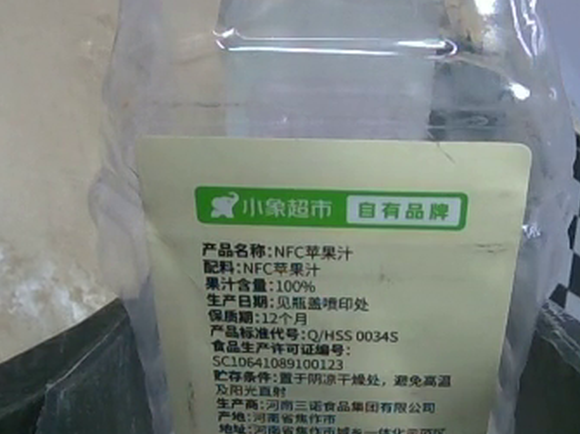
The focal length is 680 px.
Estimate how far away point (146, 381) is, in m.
0.114
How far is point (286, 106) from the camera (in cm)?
9.3
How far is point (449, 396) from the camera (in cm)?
10.7
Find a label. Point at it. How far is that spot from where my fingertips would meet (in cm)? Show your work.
Where the fingertips would meet: at (336, 286), depth ≈ 14.9 cm
Label: at (335, 275), depth ≈ 9.5 cm
Ahead = object depth - fingertip depth = 9.5 - 14.9 = -5.4 cm
Right of the fingertips ≈ 0.0 cm
Down from the fingertips ≈ -0.8 cm
Total distance = sqrt(ahead^2 + right^2 + down^2) = sqrt((-5.4)^2 + 0.0^2 + (-0.8)^2) = 5.5 cm
